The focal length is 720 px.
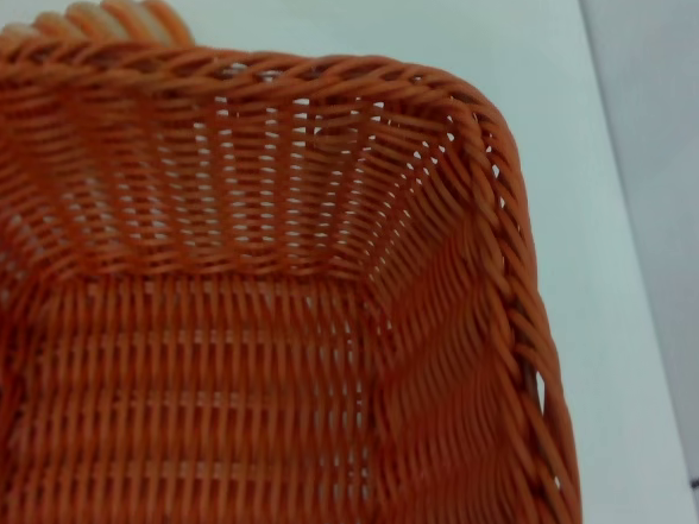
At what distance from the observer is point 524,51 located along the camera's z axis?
0.48 metres

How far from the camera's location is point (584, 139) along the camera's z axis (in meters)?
0.46

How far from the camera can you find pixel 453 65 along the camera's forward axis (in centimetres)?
45.3

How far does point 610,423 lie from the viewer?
14.04 inches

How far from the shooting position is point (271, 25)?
41.8 cm

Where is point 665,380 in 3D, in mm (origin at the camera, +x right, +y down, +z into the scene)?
(167, 63, 383)

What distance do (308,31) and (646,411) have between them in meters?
0.28

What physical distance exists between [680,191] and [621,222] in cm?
4.1

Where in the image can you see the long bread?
[115, 17]

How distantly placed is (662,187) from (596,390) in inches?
5.19

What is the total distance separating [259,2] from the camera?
0.42 m

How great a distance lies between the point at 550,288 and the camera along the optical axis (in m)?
0.39

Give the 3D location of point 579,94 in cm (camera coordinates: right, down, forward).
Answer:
(15.3, -11.2, 48.1)

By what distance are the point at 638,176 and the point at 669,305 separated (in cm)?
8.8

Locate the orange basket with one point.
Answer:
(265, 138)

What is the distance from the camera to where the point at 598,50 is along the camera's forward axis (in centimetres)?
50.3
